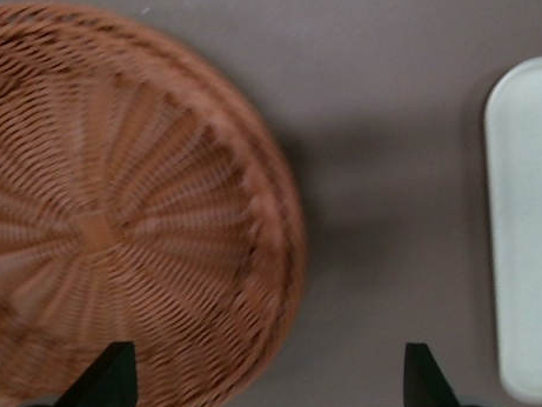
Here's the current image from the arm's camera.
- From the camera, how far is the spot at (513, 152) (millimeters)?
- It's 303 mm away.
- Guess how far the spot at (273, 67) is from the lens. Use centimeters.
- Around 30 cm.
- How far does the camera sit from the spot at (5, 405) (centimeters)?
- Around 35 cm.
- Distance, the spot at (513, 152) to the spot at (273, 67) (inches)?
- Somewhere around 7 in.
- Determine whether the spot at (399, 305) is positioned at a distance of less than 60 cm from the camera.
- yes
